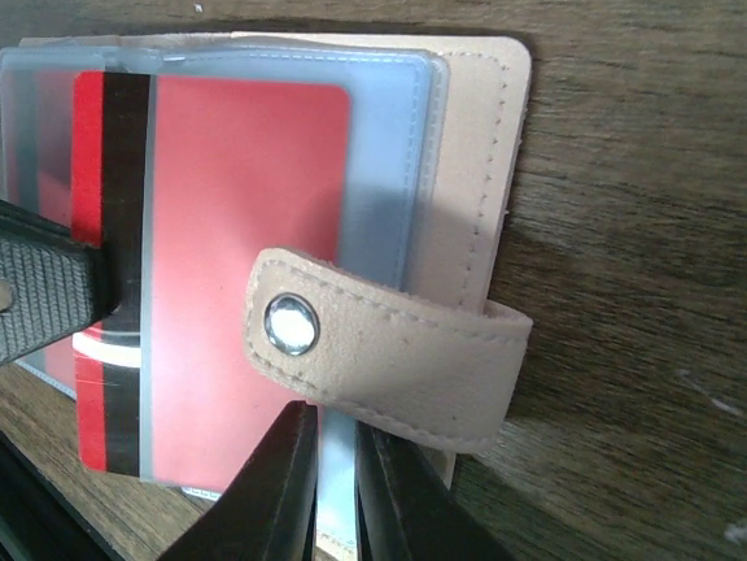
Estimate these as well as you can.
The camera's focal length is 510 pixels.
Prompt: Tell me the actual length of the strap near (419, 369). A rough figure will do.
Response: I'd guess 4cm.

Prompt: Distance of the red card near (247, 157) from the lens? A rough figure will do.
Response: That's 9cm.

